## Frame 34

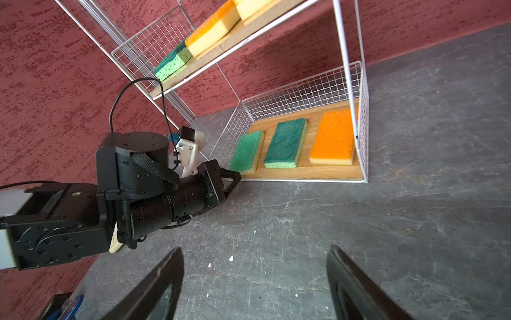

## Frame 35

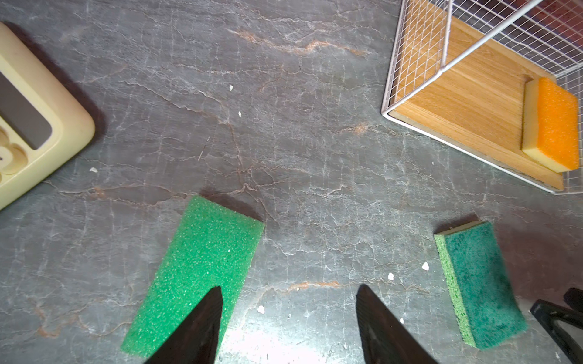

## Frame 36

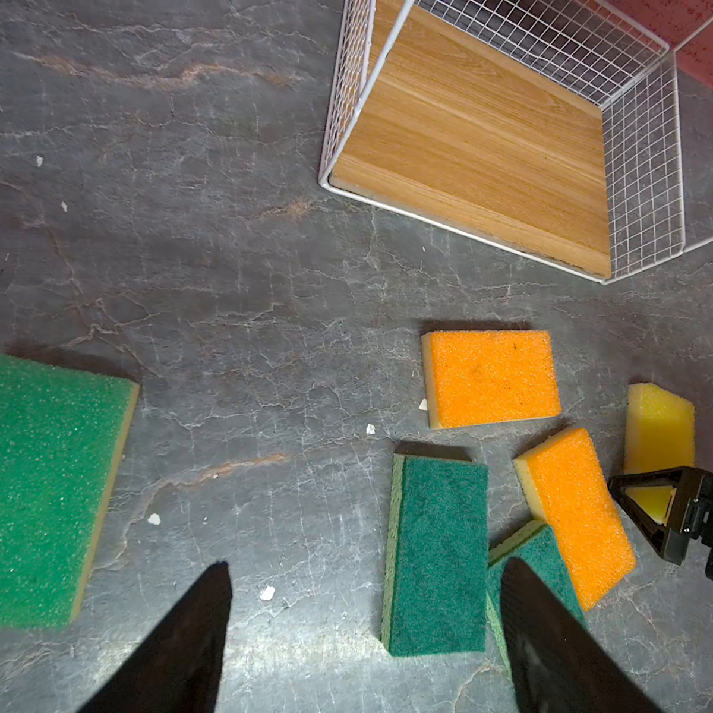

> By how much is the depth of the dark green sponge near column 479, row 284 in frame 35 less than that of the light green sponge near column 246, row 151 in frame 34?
20.5 cm
